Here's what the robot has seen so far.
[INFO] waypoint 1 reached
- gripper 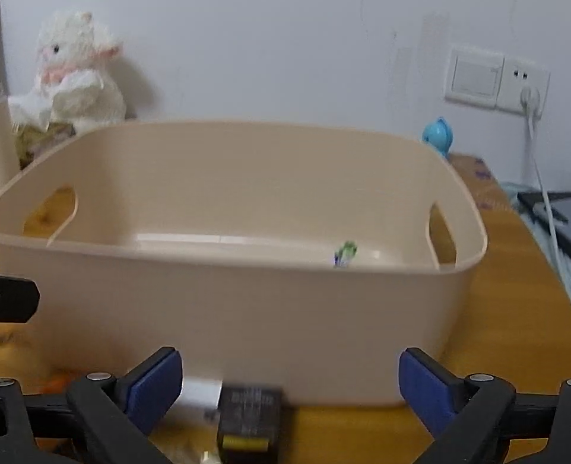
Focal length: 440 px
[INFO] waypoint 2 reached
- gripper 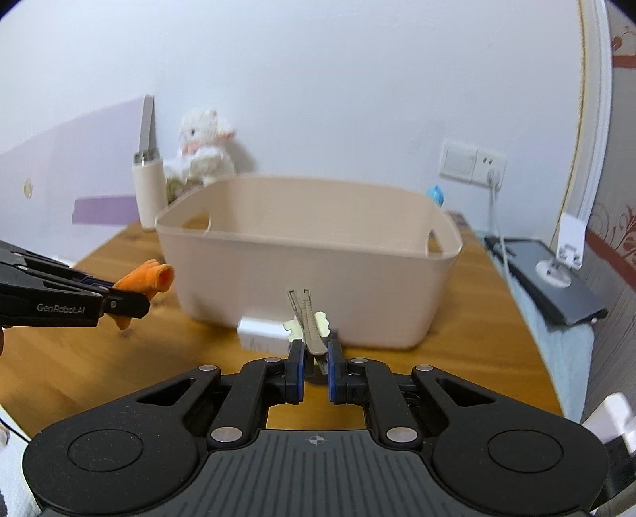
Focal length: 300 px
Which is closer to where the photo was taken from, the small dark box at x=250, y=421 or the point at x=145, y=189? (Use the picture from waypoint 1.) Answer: the small dark box at x=250, y=421
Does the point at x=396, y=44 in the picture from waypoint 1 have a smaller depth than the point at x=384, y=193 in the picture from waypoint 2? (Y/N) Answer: N
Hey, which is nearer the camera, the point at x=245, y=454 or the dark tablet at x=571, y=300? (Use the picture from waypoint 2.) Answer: the point at x=245, y=454
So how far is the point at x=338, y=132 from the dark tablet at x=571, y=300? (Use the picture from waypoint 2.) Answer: roughly 65.7 cm
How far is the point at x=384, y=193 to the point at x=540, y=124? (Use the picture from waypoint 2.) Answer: roughly 56.3 cm
